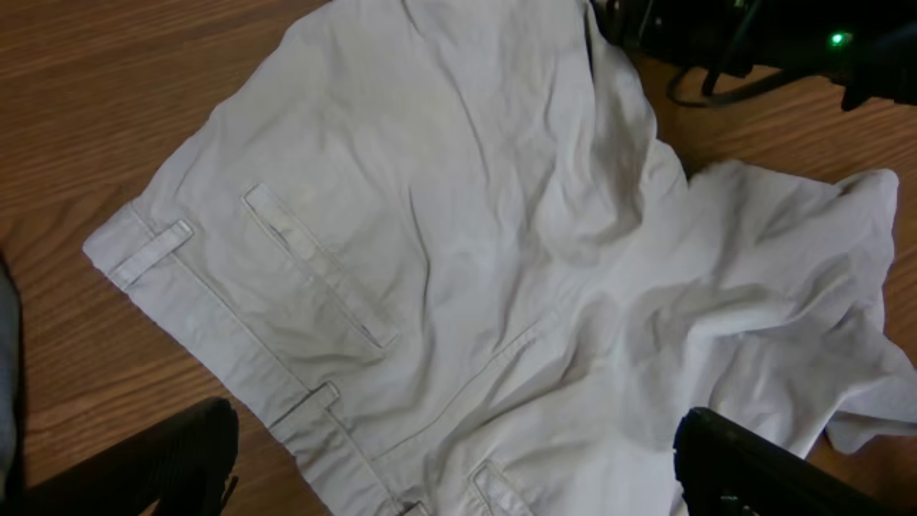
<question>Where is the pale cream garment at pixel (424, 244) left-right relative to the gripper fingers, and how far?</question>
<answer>Left by 1.0 inches</answer>
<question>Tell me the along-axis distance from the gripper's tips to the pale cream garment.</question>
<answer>9.7 inches</answer>
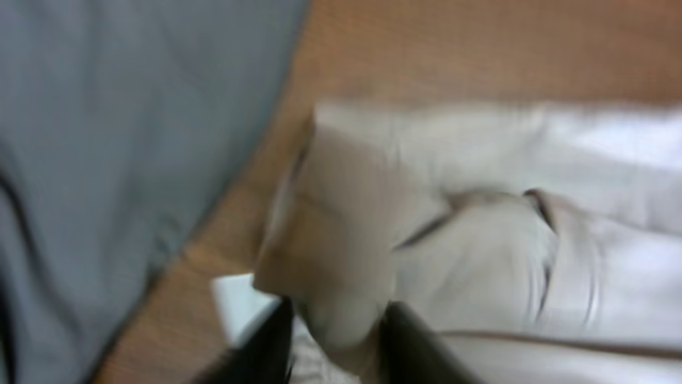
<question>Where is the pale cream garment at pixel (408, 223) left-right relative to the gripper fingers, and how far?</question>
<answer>Right by 1.4 inches</answer>
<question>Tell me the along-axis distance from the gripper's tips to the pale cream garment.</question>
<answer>3.5 inches</answer>
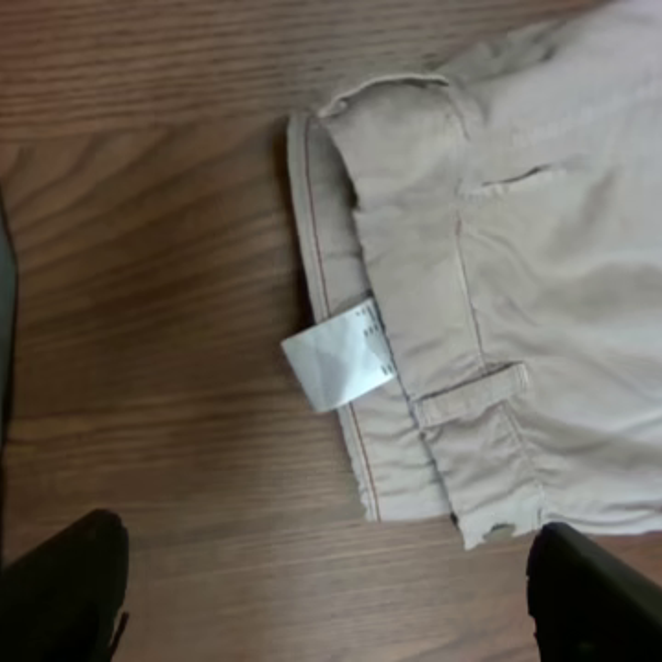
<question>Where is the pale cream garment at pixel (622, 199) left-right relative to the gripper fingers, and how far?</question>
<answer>Right by 5.4 inches</answer>
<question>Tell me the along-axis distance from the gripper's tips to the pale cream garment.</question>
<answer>8.2 inches</answer>
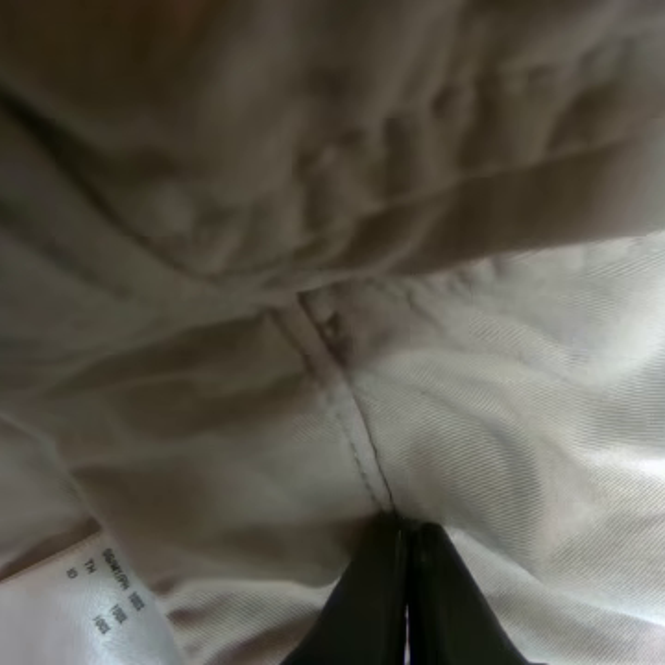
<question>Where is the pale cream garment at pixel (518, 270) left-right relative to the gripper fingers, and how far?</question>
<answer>Right by 0.6 inches</answer>
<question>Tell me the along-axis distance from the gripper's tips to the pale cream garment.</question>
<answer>0.2 inches</answer>
